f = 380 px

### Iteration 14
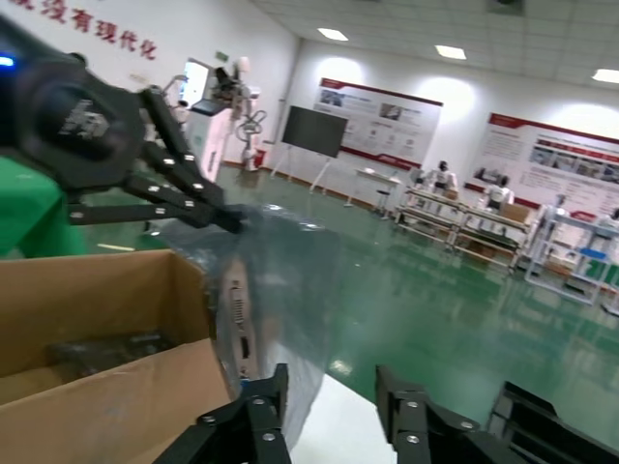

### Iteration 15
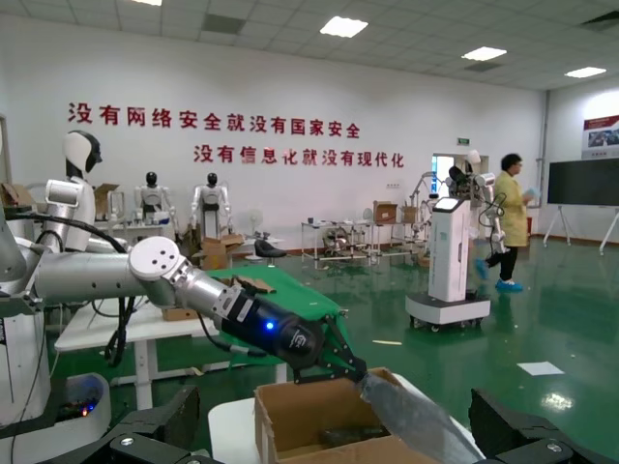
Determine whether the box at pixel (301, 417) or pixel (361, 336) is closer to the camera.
the box at pixel (301, 417)
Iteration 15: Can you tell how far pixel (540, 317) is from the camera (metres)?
3.59 m
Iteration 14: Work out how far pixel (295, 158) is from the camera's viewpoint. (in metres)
7.81 m
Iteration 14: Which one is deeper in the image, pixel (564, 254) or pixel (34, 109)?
pixel (564, 254)
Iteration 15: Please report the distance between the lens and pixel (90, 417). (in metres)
1.77 m
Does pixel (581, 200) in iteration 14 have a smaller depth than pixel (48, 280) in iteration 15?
no
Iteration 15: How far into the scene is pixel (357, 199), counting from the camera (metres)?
6.58 m
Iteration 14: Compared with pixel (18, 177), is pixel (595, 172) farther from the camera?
yes
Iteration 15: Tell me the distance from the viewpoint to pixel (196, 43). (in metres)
5.39 m
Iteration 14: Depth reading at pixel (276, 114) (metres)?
8.42 m
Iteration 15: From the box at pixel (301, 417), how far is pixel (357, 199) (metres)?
5.92 m
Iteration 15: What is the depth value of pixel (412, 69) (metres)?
6.52 m
